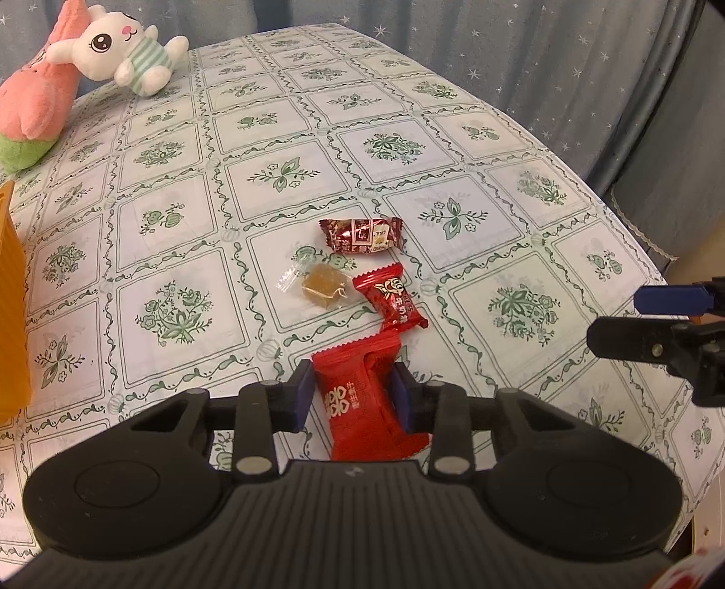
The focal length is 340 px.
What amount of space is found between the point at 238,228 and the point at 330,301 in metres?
0.087

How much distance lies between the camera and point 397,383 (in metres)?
0.123

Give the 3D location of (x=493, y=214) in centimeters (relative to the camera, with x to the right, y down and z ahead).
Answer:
(10.6, -5.5, 23.7)

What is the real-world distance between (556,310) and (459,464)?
0.176 meters

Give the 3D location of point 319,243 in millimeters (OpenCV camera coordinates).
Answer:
(-22, -28, 215)

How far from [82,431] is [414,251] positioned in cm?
24.1

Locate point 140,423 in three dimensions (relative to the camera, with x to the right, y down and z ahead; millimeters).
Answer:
(-55, 35, 69)

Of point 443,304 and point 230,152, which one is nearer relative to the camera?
point 443,304

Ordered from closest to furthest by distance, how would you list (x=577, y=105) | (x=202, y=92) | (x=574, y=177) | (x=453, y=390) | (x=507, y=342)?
(x=453, y=390)
(x=507, y=342)
(x=574, y=177)
(x=202, y=92)
(x=577, y=105)

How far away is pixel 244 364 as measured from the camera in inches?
6.73

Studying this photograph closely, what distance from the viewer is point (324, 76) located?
349 millimetres

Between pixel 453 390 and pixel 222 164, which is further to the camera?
pixel 222 164

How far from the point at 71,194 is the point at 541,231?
42.9 cm

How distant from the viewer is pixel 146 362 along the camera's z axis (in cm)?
16.7

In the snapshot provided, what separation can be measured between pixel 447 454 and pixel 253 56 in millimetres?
533

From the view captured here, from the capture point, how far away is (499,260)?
0.214m

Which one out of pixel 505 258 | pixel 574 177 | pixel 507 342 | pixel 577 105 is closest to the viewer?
pixel 507 342

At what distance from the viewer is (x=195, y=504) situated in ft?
0.153

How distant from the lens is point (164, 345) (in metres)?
0.173

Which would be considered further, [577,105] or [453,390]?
[577,105]

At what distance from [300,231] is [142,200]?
5.65 inches

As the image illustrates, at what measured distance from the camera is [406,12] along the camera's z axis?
56.2cm

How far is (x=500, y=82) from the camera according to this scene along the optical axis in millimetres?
665
